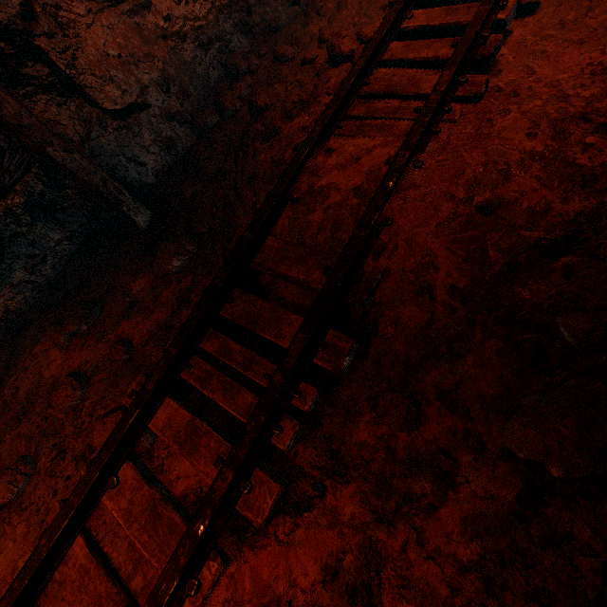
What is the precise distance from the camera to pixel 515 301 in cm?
151

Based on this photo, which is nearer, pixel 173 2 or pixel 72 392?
pixel 72 392

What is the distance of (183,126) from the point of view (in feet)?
10.8

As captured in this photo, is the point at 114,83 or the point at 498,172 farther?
the point at 114,83

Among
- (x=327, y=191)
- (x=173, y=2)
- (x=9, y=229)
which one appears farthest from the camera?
(x=173, y=2)

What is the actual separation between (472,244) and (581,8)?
2.36 metres

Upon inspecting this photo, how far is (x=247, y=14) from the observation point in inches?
145

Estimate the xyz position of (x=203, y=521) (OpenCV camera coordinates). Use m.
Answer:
(-0.45, 0.97, 1.36)

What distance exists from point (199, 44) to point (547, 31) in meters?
3.39

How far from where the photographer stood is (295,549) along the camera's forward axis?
1348 mm

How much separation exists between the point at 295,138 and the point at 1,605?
3309 mm

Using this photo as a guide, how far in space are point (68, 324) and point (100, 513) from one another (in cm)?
147

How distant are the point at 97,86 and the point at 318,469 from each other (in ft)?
11.7

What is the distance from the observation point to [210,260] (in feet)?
8.26

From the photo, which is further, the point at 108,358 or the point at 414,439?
the point at 108,358

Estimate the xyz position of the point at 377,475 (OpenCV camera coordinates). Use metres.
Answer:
(0.35, 0.82, 1.45)

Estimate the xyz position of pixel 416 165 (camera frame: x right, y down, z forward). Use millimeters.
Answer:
(691, -841, 1851)

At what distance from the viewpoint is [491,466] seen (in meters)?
1.34

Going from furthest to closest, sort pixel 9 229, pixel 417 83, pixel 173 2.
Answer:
pixel 173 2
pixel 9 229
pixel 417 83

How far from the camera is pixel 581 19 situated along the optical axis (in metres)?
2.25

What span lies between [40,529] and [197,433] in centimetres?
108

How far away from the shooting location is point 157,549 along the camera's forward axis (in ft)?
4.79

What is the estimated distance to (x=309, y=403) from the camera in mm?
1520
